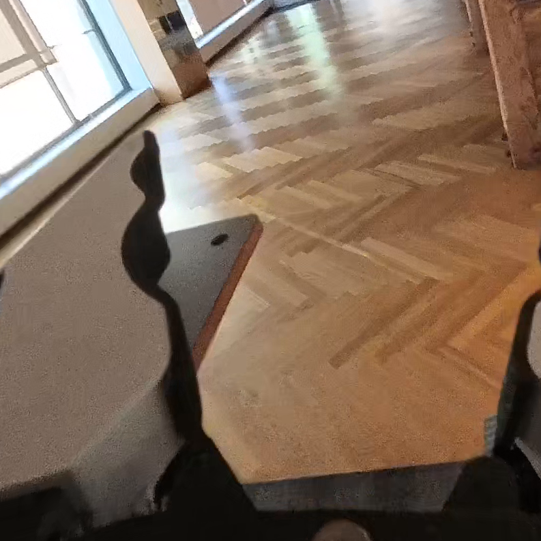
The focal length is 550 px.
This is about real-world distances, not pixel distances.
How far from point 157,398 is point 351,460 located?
189.2cm

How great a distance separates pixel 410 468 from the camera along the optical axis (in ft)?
5.695

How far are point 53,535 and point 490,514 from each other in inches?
1.78

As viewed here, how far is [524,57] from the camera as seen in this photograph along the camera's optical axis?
2.391m

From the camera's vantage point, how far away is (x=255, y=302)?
109.04 inches

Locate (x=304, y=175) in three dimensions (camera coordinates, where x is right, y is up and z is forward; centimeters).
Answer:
(26.9, 67.6, 374.4)

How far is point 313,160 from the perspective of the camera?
154.08 inches

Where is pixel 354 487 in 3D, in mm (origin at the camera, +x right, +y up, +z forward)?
(279, -631, 1777)

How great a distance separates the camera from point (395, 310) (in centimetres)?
230.7

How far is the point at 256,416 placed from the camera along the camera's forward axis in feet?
7.178

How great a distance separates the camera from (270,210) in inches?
139.23

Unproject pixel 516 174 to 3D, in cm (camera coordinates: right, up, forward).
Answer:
(132.9, 51.5, 272.0)

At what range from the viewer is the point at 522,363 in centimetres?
7.1

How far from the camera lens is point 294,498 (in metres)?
1.851
